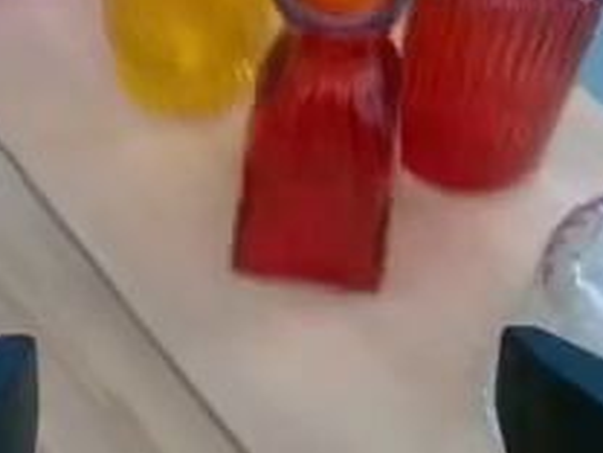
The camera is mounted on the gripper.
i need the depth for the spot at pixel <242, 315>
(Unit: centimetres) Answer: 31.6 cm
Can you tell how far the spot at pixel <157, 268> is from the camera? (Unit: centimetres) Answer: 32.4 cm
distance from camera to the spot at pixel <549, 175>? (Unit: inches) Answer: 14.1 in
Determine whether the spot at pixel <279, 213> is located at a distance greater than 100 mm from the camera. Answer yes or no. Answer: Yes
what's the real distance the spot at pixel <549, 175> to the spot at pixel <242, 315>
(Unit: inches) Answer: 5.0 in
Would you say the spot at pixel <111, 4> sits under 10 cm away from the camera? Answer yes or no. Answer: No
